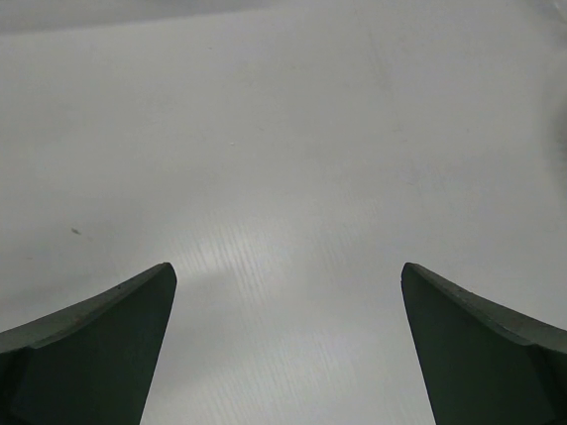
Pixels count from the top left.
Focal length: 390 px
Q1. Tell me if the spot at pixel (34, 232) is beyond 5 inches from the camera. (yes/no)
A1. yes

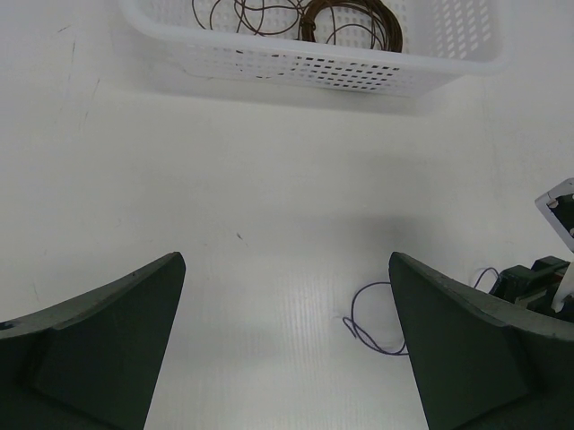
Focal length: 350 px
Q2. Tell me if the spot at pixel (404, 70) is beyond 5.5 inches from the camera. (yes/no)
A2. yes

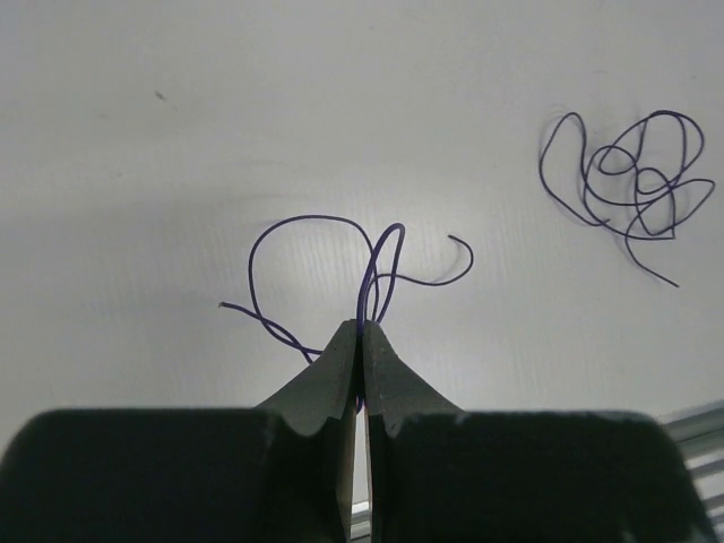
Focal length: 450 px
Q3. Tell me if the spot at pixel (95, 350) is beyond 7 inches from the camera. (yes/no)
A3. yes

